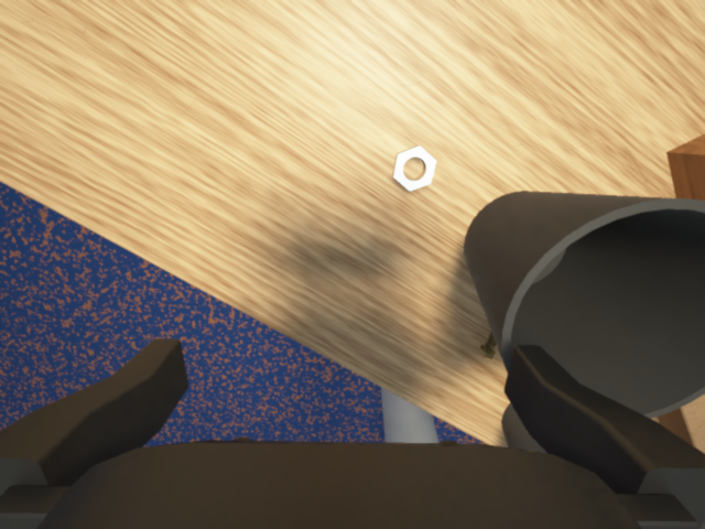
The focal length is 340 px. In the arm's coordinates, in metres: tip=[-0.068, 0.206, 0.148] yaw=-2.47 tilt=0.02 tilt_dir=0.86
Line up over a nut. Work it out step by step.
Nut: at (422, 176)
Going straight down, the gripper lands at: (352, 260)
Error right in the picture ≈ 0.035 m
Error up in the picture ≈ 0.050 m
Picture right, in the arm's axes = (cos(yaw), sin(yaw)) = (cos(-2.47), sin(-2.47)) = (-0.783, -0.622)
Picture up, in the arm's axes = (-sin(yaw), cos(yaw)) = (0.622, -0.783)
Move = error right * picture right + error up * picture up = 0.035 * (-0.783, -0.622) + 0.050 * (0.622, -0.783) = (0.004, -0.061) m
New position = tip + move = (-0.068, 0.206) + (0.004, -0.061) = (-0.064, 0.145) m
Length of the move = sqrt(0.004^2 + (-0.061)^2) = 0.061 m
Already lined up (within 0.02 m)? 0.061 >= 0.02, so no
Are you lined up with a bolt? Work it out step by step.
Bolt: at (488, 347)
Going straight down, the gripper lands at: (352, 260)
Error right in the picture ≈ 0.087 m
Error up in the picture ≈ -0.053 m
Picture right, in the arm's axes = (cos(yaw), sin(yaw)) = (cos(-2.47), sin(-2.47)) = (-0.783, -0.622)
Picture up, in the arm's axes = (-sin(yaw), cos(yaw)) = (0.622, -0.783)
Move = error right * picture right + error up * picture up = 0.087 * (-0.783, -0.622) + (-0.053) * (0.622, -0.783) = (-0.101, -0.013) m
New position = tip + move = (-0.068, 0.206) + (-0.101, -0.013) = (-0.169, 0.193) m
Length of the move = sqrt((-0.101)^2 + (-0.013)^2) = 0.102 m
Lined up (within 0.02 m)? 0.102 >= 0.02, so no
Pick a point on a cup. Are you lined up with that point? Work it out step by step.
Cup: at (598, 289)
Going straight down, the gripper lands at: (352, 260)
Error right in the picture ≈ 0.122 m
Error up in the picture ≈ 0.001 m
Picture right, in the arm's axes = (cos(yaw), sin(yaw)) = (cos(-2.47), sin(-2.47)) = (-0.783, -0.622)
Picture up, in the arm's axes = (-sin(yaw), cos(yaw)) = (0.622, -0.783)
Move = error right * picture right + error up * picture up = 0.122 * (-0.783, -0.622) + 0.001 * (0.622, -0.783) = (-0.095, -0.077) m
New position = tip + move = (-0.068, 0.206) + (-0.095, -0.077) = (-0.163, 0.129) m
Length of the move = sqrt((-0.095)^2 + (-0.077)^2) = 0.122 m
Lined up (within 0.02 m)? 0.122 >= 0.02, so no
